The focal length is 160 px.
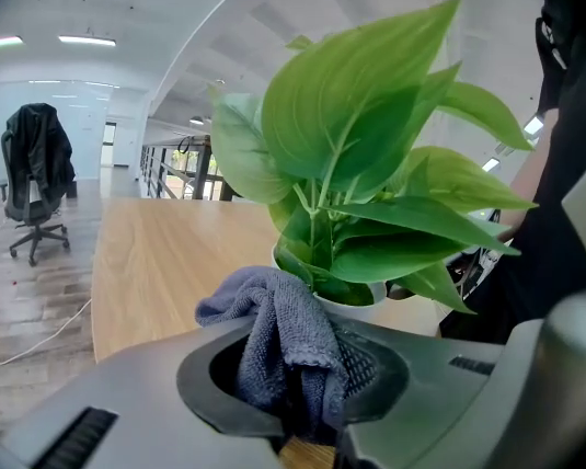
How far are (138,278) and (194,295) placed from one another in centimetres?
8.4

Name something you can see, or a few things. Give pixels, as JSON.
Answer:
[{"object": "bunched grey-blue cloth", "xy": [284, 329]}, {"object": "leaves", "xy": [367, 174]}, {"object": "pot", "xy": [359, 309]}, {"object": "jacket", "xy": [37, 174]}]

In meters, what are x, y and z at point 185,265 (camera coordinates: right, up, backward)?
(-0.170, -0.050, -0.232)

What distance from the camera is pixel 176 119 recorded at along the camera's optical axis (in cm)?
463.1

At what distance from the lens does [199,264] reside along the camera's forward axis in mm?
248

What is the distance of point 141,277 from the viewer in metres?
0.17

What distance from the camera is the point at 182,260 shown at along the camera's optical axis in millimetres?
242

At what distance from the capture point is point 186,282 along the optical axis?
0.20m

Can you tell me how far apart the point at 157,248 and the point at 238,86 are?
585.9 centimetres

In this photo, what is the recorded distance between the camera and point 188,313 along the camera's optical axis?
0.16 m

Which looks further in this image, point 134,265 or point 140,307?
point 134,265

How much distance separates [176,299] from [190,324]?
42 mm

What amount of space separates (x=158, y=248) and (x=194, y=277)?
0.11 m

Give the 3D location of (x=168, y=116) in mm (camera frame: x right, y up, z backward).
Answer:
(-4495, 4314, -4369)

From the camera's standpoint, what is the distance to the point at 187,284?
0.656 ft

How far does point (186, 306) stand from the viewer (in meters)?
0.17
